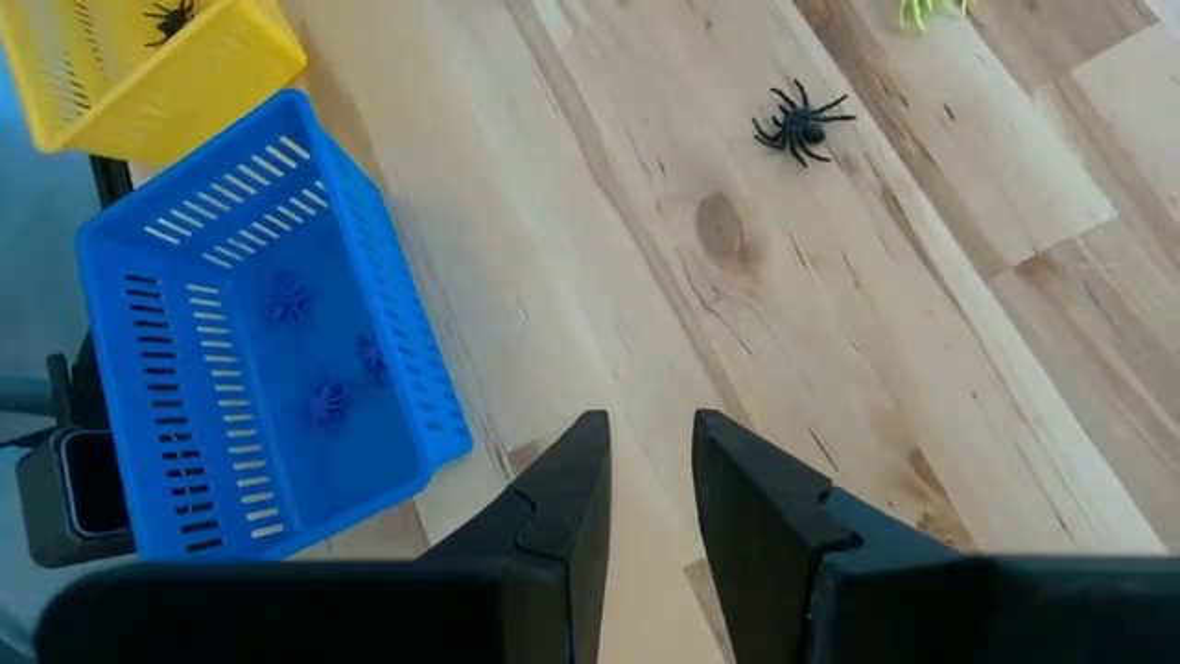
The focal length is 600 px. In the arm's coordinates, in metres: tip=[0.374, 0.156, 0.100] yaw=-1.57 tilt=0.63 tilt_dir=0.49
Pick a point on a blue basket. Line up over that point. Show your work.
Blue basket: pixel (260, 351)
Spot straight below the gripper: (730, 440)
Error right in the image ≈ -0.204 m
Error up in the image ≈ 0.038 m
Image right, in the arm's axes = (cos(yaw), sin(yaw)) = (cos(-1.57), sin(-1.57)) = (0.001, -1.000)
Image up, in the arm's axes = (-sin(yaw), cos(yaw)) = (1.000, 0.001)
Move = error right × image right + error up × image up = -0.204 × (0.001, -1.000) + 0.038 × (1.000, 0.001) = (0.038, 0.204) m
Goal = tip + move = (0.374, 0.156) + (0.038, 0.204) = (0.412, 0.360) m
Distance to move = √(0.038² + 0.204²) = 0.208 m
Lined up already (within 0.02 m)? 0.208 ≥ 0.02, so no
